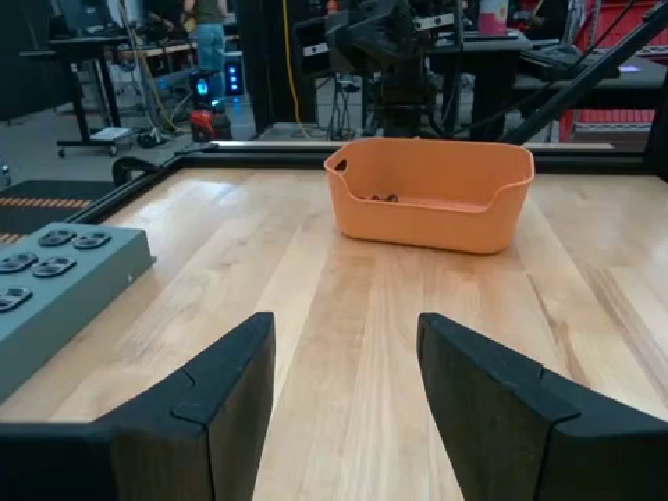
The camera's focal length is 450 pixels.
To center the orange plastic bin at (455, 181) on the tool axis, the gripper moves 0.153 m to the right and 0.042 m down.
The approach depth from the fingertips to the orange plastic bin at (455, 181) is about 0.419 m.
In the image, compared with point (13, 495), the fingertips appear higher.
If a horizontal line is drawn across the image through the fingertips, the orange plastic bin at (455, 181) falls above it.
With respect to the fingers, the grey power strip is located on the left.
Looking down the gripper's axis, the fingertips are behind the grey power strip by 0.191 m.
